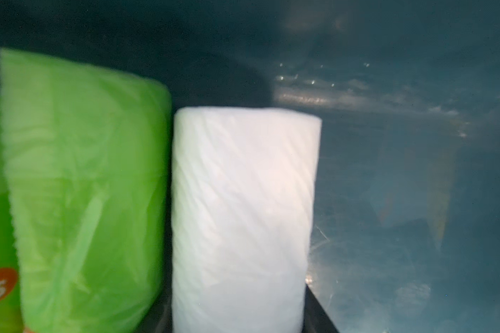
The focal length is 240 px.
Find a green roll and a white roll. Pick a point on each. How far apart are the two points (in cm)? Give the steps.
Green roll: pixel (96, 239), depth ≈ 6.0 cm
White roll: pixel (245, 154), depth ≈ 6.0 cm
Difference in the image plane ≈ 4.2 cm
Depth difference = 6.0 − 6.0 = 0.0 cm
Total distance = √(difference in the image plane² + depth difference²) = √(4.2² + 0.0²) = 4.2 cm
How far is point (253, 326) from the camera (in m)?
0.06
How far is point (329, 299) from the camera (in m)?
0.11
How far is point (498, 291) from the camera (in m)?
0.12
